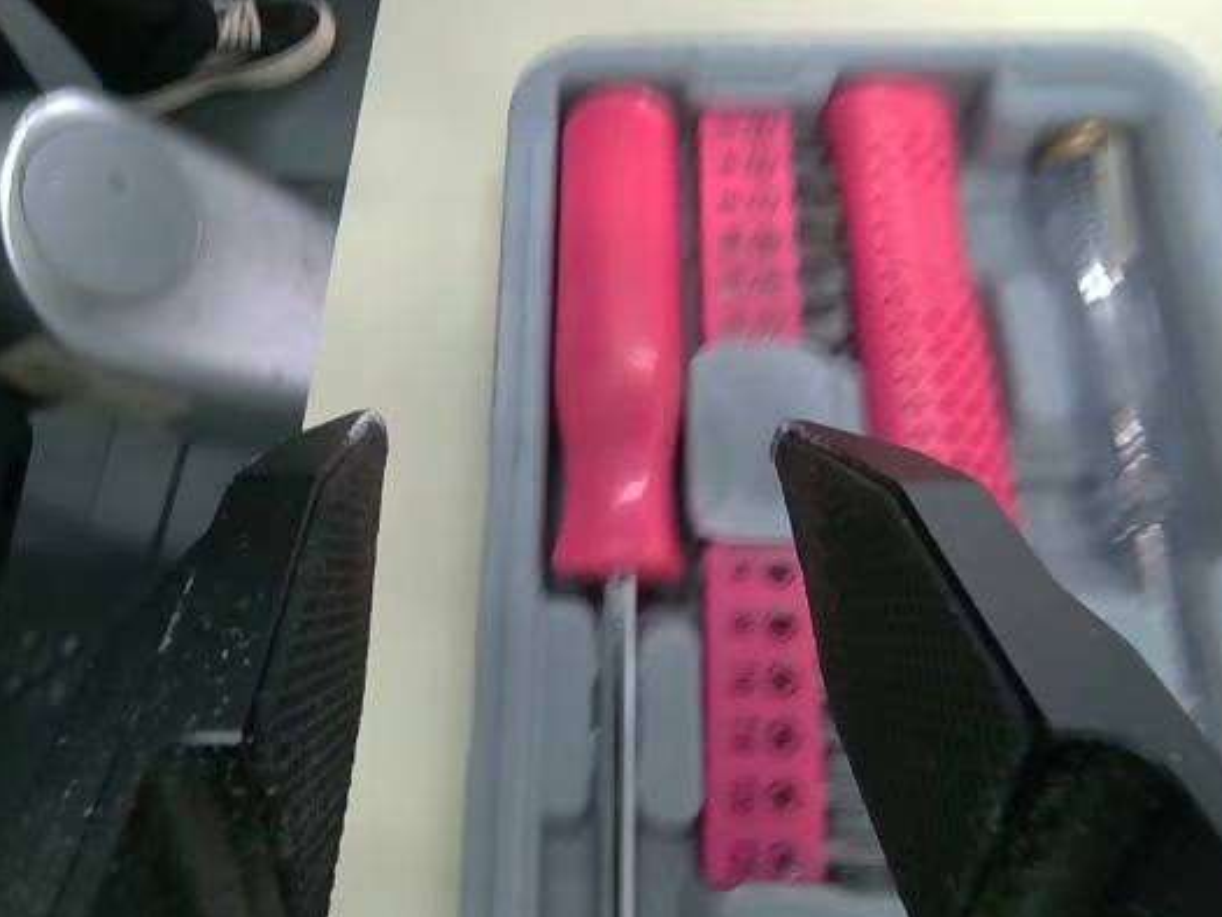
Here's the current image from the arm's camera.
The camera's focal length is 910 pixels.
The width across the screwdriver handle works out to 2.2 cm.
The screwdriver handle appears at a camera distance of 14.9 cm.
